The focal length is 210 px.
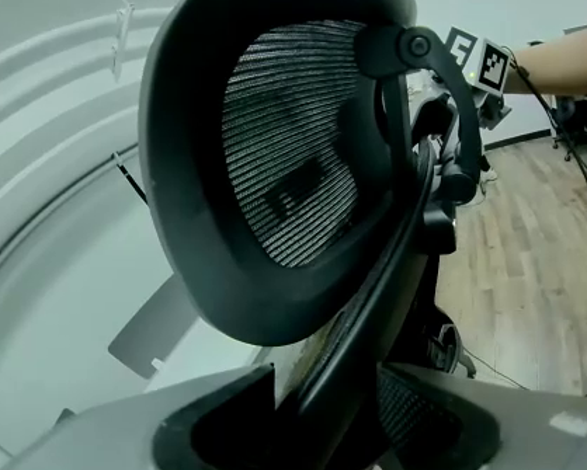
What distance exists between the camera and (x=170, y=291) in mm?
996

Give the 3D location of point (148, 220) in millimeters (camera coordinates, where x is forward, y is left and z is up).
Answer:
(1195, 888, 105)

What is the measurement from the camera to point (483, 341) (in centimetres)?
71.2

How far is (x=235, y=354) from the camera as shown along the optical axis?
64.1 centimetres

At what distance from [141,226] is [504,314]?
2095 millimetres

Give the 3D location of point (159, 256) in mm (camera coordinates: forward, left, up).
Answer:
(1206, 825, -110)

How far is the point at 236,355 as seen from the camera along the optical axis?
63.5 centimetres

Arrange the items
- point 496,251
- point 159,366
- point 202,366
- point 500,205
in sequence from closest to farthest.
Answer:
point 202,366 → point 159,366 → point 496,251 → point 500,205

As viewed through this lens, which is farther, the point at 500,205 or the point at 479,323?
the point at 500,205

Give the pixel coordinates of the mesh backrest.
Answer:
[288,148]

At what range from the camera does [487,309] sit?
0.818m

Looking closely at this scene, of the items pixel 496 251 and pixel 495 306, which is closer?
pixel 495 306

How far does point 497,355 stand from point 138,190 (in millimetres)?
2133

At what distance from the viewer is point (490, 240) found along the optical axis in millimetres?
1135

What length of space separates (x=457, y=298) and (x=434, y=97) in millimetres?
1213

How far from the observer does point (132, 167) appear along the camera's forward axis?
3.801ft

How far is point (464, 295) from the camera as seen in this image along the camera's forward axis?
3.220ft

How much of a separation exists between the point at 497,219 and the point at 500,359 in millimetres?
1145
